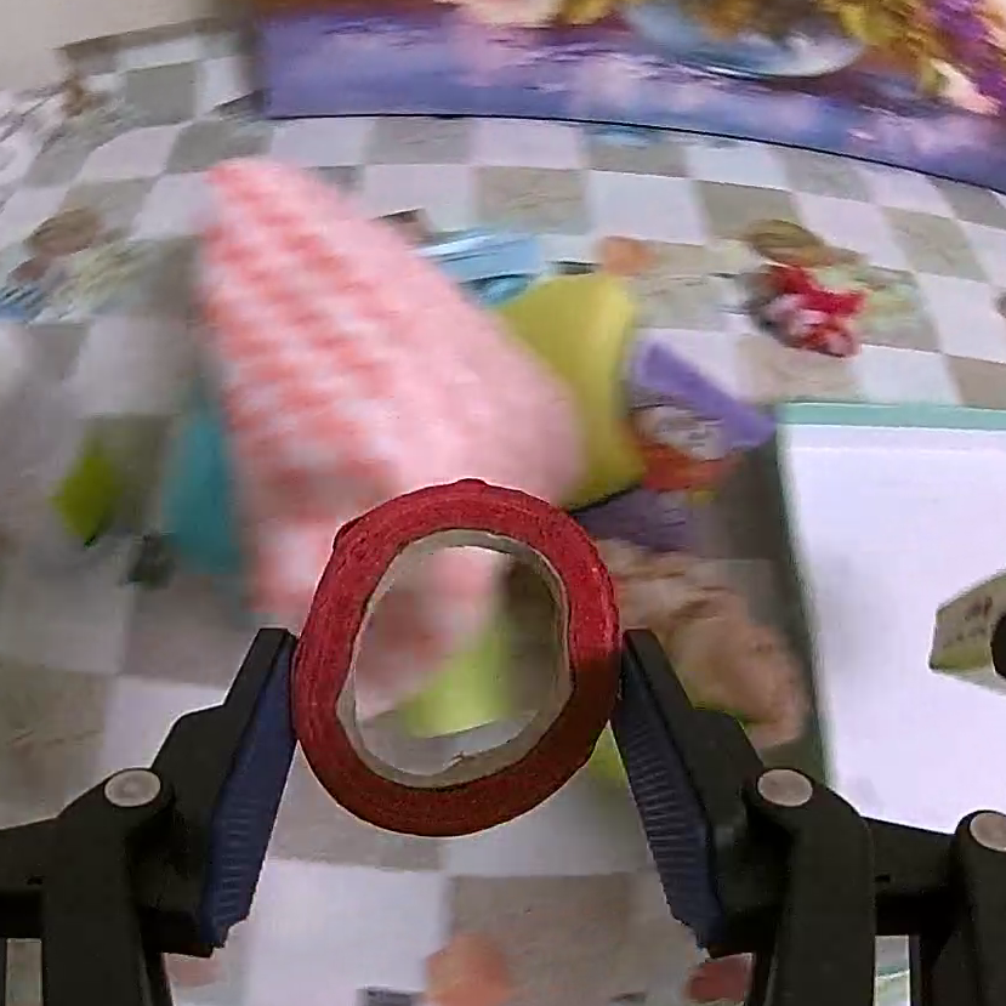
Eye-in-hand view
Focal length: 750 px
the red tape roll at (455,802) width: 5.0 cm.
